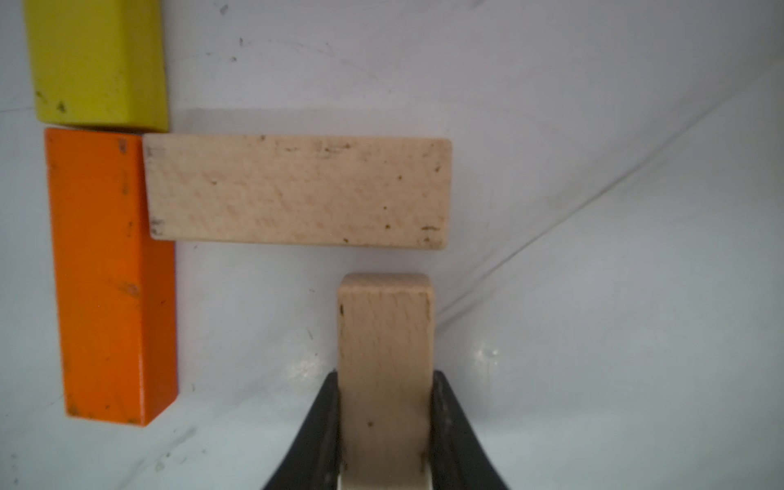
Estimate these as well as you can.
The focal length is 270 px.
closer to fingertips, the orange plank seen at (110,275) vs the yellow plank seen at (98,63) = The orange plank.
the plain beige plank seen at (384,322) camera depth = 77 millimetres.
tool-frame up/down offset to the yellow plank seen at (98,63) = Up: 94 millimetres.
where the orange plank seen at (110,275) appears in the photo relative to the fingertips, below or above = Above.
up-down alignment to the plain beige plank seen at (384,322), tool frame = Up: 33 millimetres.
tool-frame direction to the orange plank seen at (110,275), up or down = Up.
